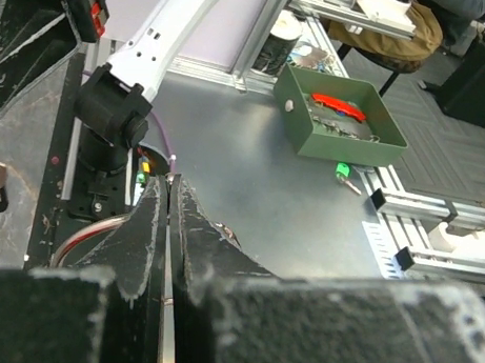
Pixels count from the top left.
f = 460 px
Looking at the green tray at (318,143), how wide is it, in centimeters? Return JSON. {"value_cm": 22.8}
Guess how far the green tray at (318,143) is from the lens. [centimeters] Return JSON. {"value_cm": 76.8}
